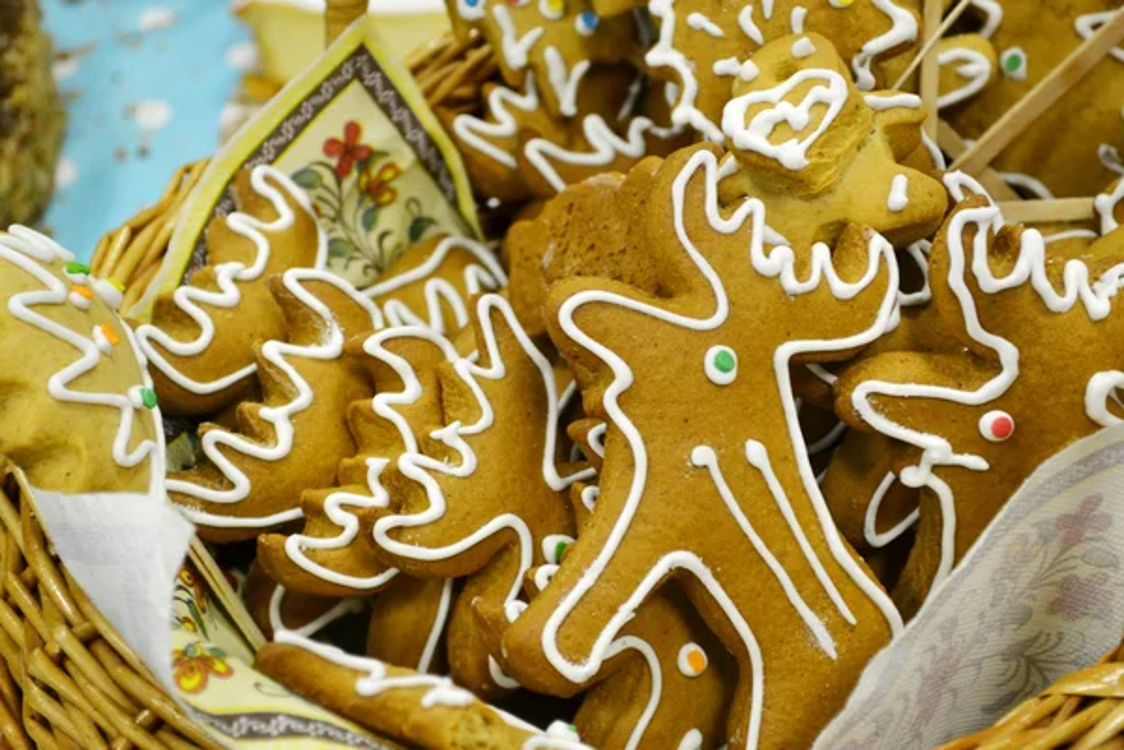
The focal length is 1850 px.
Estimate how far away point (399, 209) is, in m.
0.456
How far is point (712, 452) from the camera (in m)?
0.344
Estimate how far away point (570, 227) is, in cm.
38.7
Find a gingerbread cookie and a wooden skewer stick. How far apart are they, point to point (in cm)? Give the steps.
Gingerbread cookie: pixel (469, 479), depth ≈ 36.7 cm
Wooden skewer stick: pixel (225, 595), depth ≈ 37.4 cm
Gap across the image ≈ 5.5 cm
Depth gap = 37.4 - 36.7 = 0.7 cm
Straight-line distance = sqrt(gap across the image^2 + depth gap^2) = sqrt(5.5^2 + 0.7^2) = 5.5 cm
